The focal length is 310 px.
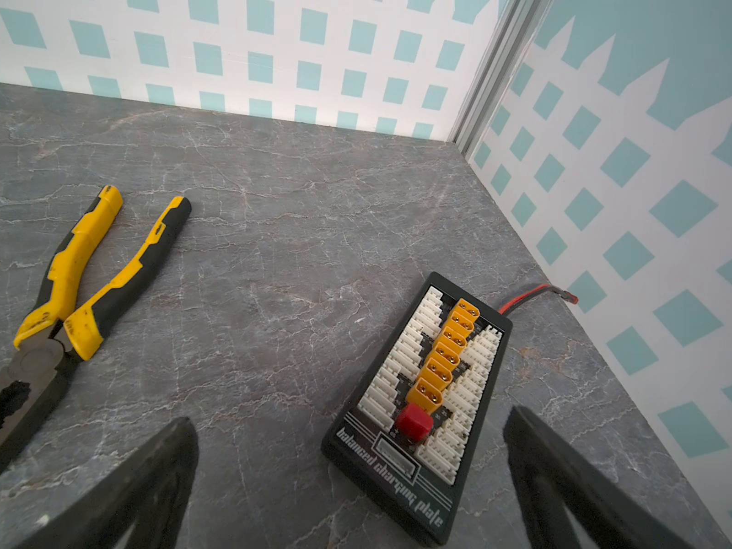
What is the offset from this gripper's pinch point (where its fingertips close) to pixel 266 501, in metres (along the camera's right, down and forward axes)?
(-0.042, 0.052, 0.050)

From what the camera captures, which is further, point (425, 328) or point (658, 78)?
point (658, 78)

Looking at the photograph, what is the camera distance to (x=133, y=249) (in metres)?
0.21

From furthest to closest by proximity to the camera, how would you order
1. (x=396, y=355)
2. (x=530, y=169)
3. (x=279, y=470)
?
(x=530, y=169) > (x=396, y=355) > (x=279, y=470)

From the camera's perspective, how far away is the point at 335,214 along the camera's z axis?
292mm

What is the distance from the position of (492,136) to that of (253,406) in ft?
1.48

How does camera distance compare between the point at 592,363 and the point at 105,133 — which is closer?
the point at 592,363

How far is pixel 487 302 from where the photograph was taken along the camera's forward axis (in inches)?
10.63

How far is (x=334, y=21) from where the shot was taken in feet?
1.18

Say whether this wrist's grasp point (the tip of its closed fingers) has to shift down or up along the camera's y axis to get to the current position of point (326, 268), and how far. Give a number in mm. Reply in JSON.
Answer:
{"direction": "up", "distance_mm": 53}

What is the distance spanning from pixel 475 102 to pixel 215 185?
37.4cm

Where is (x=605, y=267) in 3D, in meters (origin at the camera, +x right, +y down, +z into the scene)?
(0.225, -0.006, 0.306)

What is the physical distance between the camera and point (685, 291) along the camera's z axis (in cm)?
25.1

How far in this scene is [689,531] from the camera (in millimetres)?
192

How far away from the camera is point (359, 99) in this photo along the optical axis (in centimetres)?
43.0

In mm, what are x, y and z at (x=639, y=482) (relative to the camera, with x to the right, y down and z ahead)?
(166, 118, 203)

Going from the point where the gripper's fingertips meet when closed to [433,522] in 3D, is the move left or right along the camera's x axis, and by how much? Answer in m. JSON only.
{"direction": "right", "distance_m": 0.036}

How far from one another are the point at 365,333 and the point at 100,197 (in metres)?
0.21

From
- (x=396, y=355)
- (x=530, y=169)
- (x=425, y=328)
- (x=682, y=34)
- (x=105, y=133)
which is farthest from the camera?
(x=530, y=169)

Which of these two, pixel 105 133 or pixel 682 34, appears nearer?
pixel 682 34

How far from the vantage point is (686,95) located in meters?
0.25

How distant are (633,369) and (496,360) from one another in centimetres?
16.4

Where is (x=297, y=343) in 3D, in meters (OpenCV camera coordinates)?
(-0.046, 0.042, 0.200)

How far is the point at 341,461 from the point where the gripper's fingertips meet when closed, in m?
0.07

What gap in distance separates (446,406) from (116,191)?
273 mm

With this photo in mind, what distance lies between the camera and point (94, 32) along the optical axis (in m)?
0.31

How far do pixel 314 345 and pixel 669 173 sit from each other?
306mm
